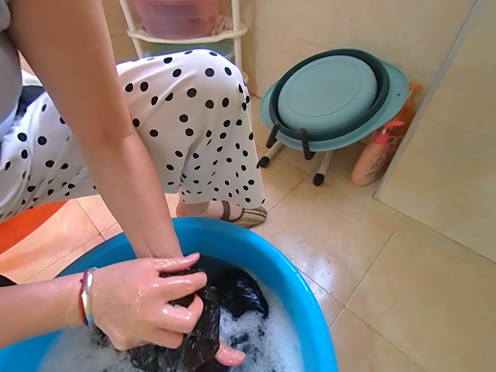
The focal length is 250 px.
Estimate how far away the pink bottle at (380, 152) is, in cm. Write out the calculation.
Endpoints: (394, 119), (358, 185)
Real size ≈ 22.5 cm
Size in the image = √((394 − 358)² + (185 − 119)²) = 75 px
Distance = focal length × real size ÷ size in the image = 250 × 22.5 ÷ 75 = 75.0 cm
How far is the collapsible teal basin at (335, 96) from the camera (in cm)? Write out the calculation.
Endpoints: (269, 129), (386, 61)
Real size ≈ 40.9 cm
Size in the image = √((386 − 269)² + (129 − 61)²) = 135 px
Distance = focal length × real size ÷ size in the image = 250 × 40.9 ÷ 135 = 75.7 cm
